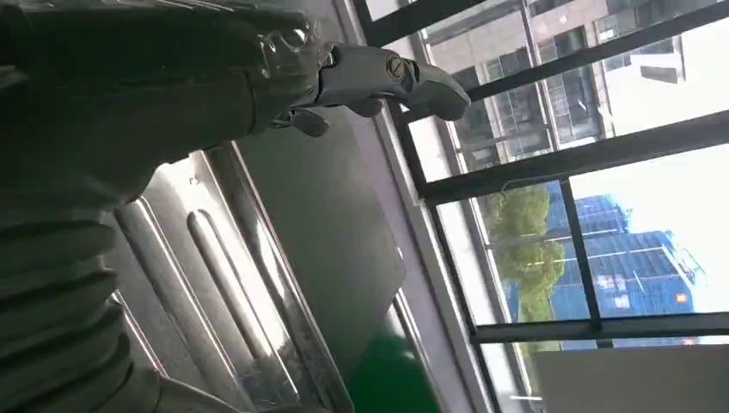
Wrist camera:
What's the camera depth reading for the point at x=597, y=396? -> 2.44 m.
I want to know how far the point at x=453, y=186 is from the camera. -> 2.42 m.
What's the depth to the point at x=416, y=151? -> 2.36 m.
What's the camera depth reading for the point at x=173, y=174? -> 0.27 m.
Tell me: the point at x=664, y=29 or the point at x=280, y=353, which is nearer the camera? -> The point at x=280, y=353.
What's the distance to the point at x=414, y=143 from the camera position? -> 2.35 m.
